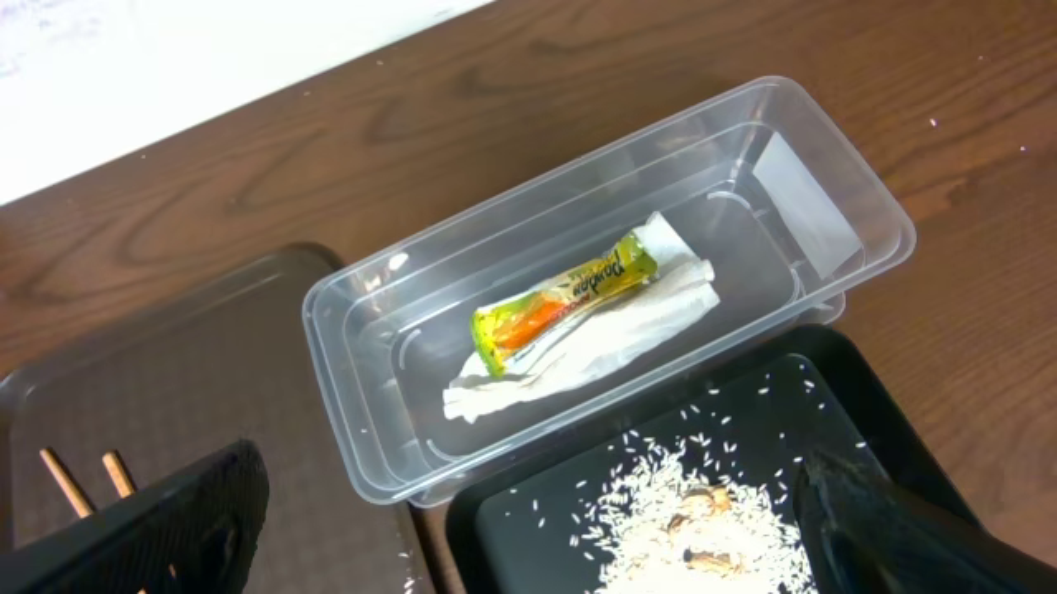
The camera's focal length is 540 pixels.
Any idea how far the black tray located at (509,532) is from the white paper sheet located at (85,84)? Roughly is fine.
Somewhere around 475 millimetres.
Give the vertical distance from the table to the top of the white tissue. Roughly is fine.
It reaches 34 millimetres.
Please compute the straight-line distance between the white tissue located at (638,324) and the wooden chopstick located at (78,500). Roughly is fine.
Roughly 424 millimetres.
